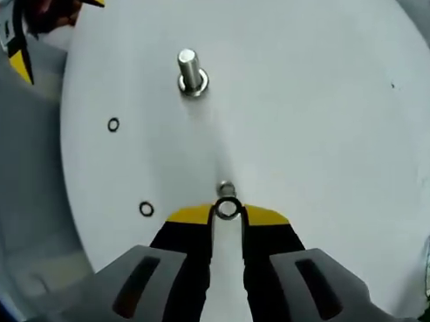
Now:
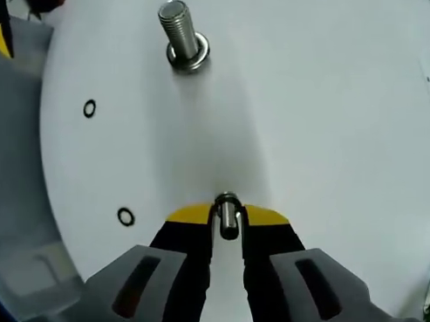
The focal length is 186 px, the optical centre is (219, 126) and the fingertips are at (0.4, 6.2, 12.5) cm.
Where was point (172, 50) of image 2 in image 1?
[181, 80]
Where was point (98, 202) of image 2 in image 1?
[121, 199]
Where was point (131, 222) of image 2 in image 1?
[151, 213]
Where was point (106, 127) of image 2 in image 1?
[126, 141]
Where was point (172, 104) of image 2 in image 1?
[181, 121]
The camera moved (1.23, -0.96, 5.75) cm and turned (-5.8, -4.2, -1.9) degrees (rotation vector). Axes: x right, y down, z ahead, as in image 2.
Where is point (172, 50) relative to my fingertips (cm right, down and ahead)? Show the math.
Same point in image 1: (181, 80)
Lens distortion: too large to triangulate
Estimated depth ≈ 13.8 cm
Right of the camera ≈ -3.9 cm
Down from the camera ≈ -6.2 cm
From the fingertips = (right, down, depth) − fingertips = (-3.9, -6.2, 13.8) − (0.4, 6.2, 12.5) = (-4.3, -12.4, 1.3) cm
If I closed now, would that point be between the fingertips? no
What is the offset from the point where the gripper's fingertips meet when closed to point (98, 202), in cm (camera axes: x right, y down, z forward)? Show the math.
Same point in image 1: (121, 199)
Lens distortion: too large to triangulate
Estimated depth ≈ 13.8 cm
Right of the camera ≈ -11.6 cm
Down from the camera ≈ 7.2 cm
From the fingertips = (right, down, depth) − fingertips = (-11.6, 7.2, 13.8) − (0.4, 6.2, 12.5) = (-12.0, 1.0, 1.3) cm
If I closed now, would that point be between the fingertips? no
